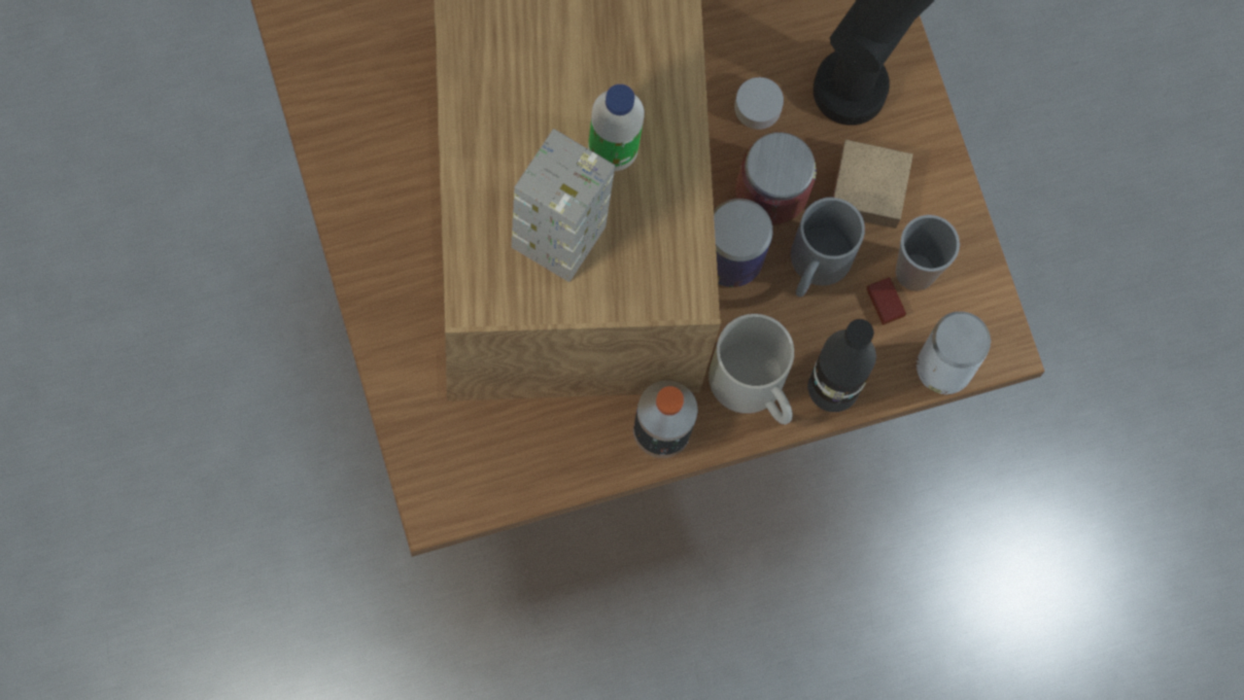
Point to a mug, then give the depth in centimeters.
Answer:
(826, 242), 336.7 centimeters

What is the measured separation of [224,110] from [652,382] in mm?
1046

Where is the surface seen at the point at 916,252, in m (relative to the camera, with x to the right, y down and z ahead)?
(0.343, -0.114, 3.363)

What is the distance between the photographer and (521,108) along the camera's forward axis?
3094 millimetres

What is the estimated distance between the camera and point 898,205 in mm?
3350

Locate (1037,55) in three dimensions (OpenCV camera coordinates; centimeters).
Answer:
(59.3, -42.0, 412.6)

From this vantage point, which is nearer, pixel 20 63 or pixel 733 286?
pixel 733 286

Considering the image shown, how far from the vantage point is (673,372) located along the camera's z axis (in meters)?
3.224

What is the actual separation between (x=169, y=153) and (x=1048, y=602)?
1.358m

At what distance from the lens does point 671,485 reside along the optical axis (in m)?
3.929

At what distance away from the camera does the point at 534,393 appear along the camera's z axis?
3281 mm

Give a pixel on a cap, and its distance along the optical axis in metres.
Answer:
(758, 103), 3.384 metres

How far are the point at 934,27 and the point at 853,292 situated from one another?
2.903 ft

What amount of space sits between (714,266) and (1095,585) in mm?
1101

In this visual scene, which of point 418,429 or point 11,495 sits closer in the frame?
point 418,429

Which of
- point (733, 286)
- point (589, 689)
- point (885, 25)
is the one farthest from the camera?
point (589, 689)

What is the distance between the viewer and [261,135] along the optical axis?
4033 millimetres

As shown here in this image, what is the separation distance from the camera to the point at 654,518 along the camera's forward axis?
3.916m

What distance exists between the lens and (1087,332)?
4019 millimetres
